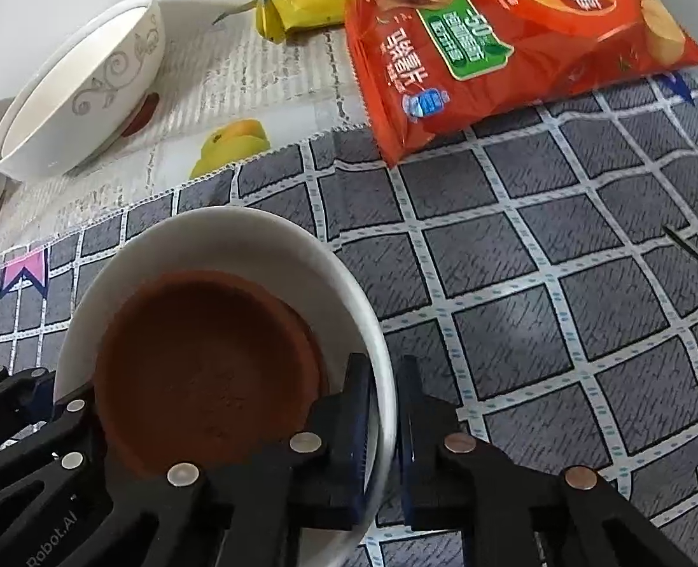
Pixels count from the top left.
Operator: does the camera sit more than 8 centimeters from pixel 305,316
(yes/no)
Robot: Yes
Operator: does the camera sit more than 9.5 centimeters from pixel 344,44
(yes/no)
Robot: Yes
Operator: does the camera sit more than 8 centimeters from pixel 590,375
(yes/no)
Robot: Yes
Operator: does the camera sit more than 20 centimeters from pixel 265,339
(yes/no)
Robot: No
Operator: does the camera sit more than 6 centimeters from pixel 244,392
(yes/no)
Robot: Yes
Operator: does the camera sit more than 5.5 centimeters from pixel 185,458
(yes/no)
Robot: Yes
